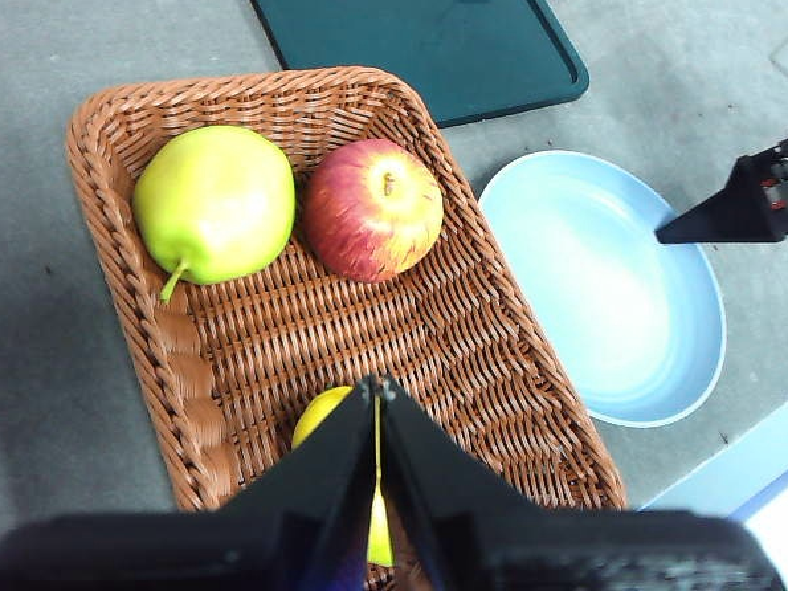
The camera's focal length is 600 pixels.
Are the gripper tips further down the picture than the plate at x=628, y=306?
Yes.
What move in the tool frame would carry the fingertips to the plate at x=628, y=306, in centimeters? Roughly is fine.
The TCP reaches the plate at x=628, y=306 after a tool-frame translation of 18 cm right, 10 cm down and 29 cm forward.
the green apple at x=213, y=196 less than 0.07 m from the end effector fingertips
no
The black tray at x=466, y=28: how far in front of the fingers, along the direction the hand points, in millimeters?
Roughly 420 mm.
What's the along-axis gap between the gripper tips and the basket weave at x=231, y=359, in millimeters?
156 mm along the approach axis.
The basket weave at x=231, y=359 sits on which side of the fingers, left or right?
Confirmed: left.
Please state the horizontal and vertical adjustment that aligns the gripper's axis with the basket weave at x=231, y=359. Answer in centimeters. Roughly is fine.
The gripper should go 7 cm left and 8 cm down.
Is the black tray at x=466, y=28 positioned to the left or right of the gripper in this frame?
The black tray at x=466, y=28? right.
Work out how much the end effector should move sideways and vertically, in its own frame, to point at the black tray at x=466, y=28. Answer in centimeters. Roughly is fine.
To line the gripper up with the black tray at x=466, y=28 in its own frame, it should move 7 cm right and 9 cm up.
